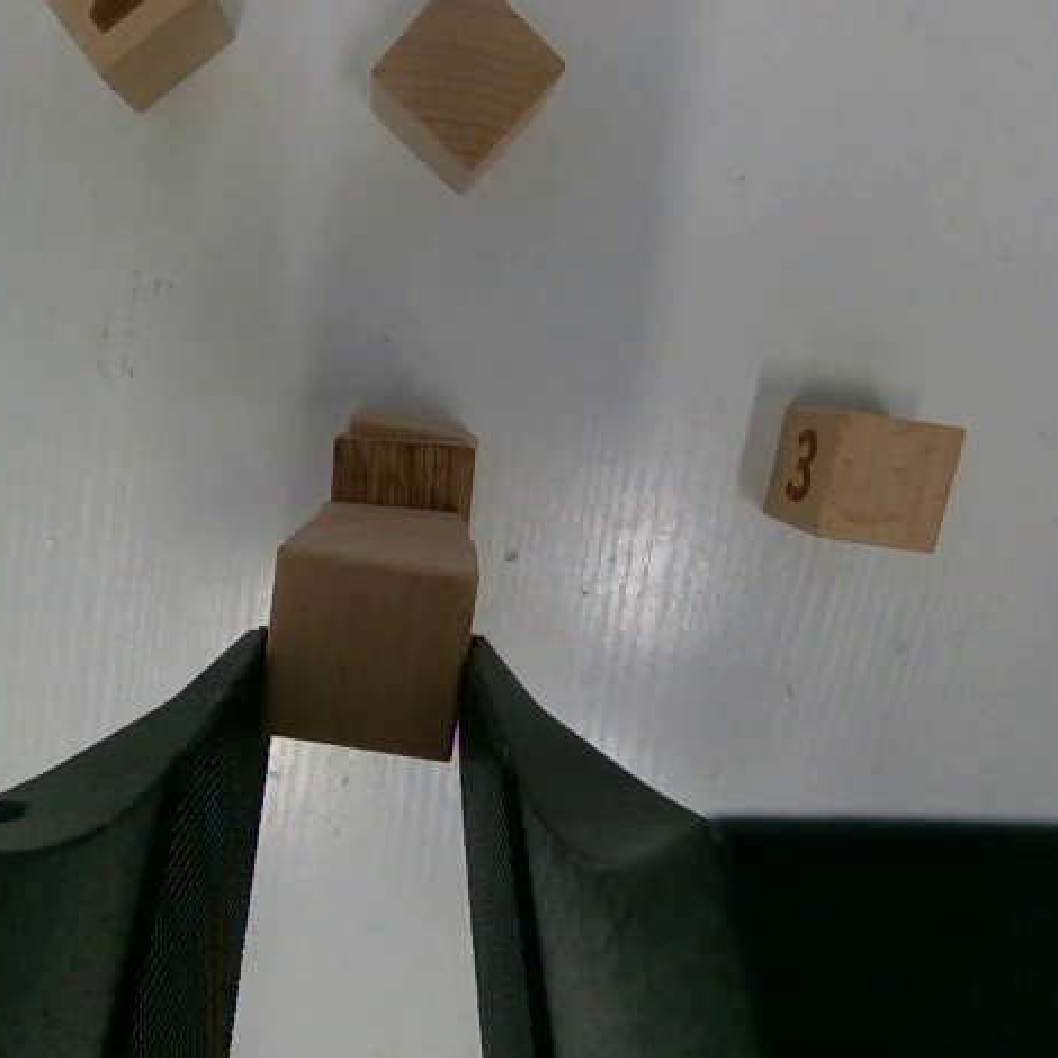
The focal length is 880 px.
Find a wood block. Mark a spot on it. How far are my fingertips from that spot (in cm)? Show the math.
Where the fingertips would meet: pixel (364, 650), depth ≈ 14.9 cm
Wood block: pixel (865, 478), depth ≈ 20.1 cm
Forward = object depth − fingertip depth = 20.1 − 14.9 = 5.2 cm
Right of the fingertips ≈ 11.3 cm
Down from the fingertips ≈ -3.3 cm
Distance = √(forward² + right² + down²) = √(5.2² + 11.3² + (-3.3)²) = 12.9 cm
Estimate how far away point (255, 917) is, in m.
0.26
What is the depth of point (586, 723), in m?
0.24
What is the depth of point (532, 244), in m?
0.22
